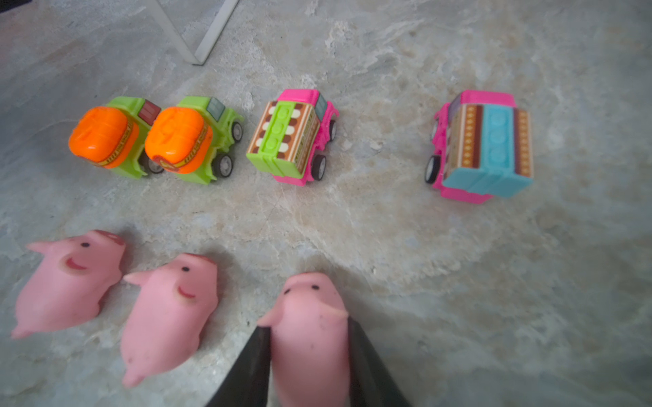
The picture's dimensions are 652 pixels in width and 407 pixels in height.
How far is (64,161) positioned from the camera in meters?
0.167

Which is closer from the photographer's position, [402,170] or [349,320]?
[349,320]

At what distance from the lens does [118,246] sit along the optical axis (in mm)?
125

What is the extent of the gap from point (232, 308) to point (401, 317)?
0.079 meters

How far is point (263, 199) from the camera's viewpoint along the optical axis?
0.129m

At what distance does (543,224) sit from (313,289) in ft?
0.349

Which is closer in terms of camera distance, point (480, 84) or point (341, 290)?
point (341, 290)

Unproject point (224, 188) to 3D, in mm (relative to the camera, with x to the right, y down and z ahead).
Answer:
(-50, -9, 136)

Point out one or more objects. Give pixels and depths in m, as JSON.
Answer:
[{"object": "pink pig", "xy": [310, 303], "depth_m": 0.083}]

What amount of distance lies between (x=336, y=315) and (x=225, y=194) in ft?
0.295

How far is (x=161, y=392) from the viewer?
0.347 feet

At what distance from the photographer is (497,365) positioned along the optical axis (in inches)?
3.47

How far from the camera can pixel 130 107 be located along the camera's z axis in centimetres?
12.9

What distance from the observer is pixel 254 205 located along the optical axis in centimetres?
12.9

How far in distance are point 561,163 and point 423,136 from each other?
6.2 cm

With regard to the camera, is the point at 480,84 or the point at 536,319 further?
the point at 480,84

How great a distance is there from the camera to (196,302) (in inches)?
3.80

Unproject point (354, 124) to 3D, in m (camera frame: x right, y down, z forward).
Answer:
(0.027, -0.044, 0.135)
